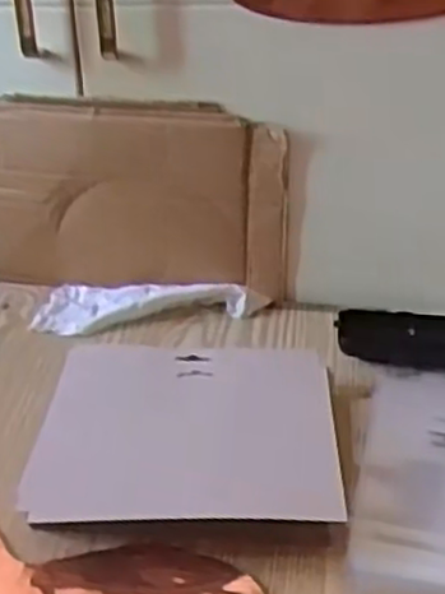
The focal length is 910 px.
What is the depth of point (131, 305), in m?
0.807
